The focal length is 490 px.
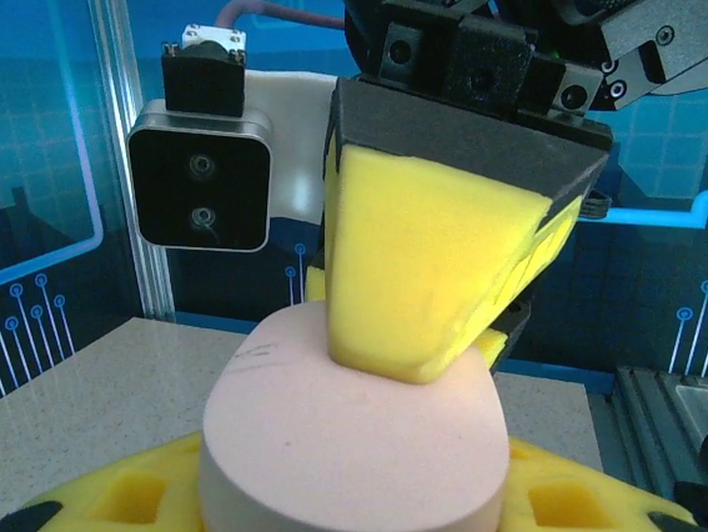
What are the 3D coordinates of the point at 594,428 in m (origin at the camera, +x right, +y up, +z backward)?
(0.275, -0.186, -0.552)

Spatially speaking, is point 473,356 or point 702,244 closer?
point 473,356

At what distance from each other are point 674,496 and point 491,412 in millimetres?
502

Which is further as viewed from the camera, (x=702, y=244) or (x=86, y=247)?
(x=86, y=247)

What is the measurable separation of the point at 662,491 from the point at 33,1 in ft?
2.902

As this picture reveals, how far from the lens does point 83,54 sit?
672mm

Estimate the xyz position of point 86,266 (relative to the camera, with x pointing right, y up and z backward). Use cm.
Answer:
(-39.9, -0.1, -71.4)

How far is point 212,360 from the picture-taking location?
681mm

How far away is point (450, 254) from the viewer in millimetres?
70

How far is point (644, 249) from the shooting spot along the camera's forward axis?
59.3 centimetres

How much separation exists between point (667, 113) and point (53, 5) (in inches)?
29.95

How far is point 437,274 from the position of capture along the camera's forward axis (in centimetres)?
7.0

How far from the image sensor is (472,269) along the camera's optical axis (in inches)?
2.74

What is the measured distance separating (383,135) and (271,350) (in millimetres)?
39

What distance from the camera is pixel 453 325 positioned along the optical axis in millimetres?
68

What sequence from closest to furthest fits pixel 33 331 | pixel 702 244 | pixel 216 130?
1. pixel 216 130
2. pixel 702 244
3. pixel 33 331

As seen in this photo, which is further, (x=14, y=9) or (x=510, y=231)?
(x=14, y=9)

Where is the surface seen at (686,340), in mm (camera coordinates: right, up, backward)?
(417, -93, -610)

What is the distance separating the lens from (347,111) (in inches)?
3.50

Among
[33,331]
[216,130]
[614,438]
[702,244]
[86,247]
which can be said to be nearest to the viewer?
[216,130]

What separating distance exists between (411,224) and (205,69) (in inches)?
3.77

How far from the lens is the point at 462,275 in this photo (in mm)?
70

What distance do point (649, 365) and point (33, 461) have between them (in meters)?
0.740
